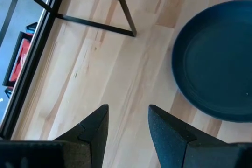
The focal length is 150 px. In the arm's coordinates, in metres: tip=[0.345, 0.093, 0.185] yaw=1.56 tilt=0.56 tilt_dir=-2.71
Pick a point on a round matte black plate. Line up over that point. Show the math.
Round matte black plate: pixel (227, 60)
Going straight down, the gripper lands at: (148, 109)
Gap right in the image ≈ 0.142 m
Gap up in the image ≈ 0.084 m
Image right, in the arm's axes = (cos(yaw), sin(yaw)) = (cos(1.56), sin(1.56)) = (0.011, 1.000)
Image up, in the arm's axes = (-sin(yaw), cos(yaw)) = (-1.000, 0.011)
Move = gap right * image right + gap up * image up = 0.142 * (0.011, 1.000) + 0.084 * (-1.000, 0.011) = (-0.082, 0.143) m
Target = tip + move = (0.345, 0.093) + (-0.082, 0.143) = (0.263, 0.236) m
Length of the move = sqrt((-0.082)^2 + 0.143^2) = 0.165 m
Lined up to begin with (within 0.02 m)? 0.165 >= 0.02, so no
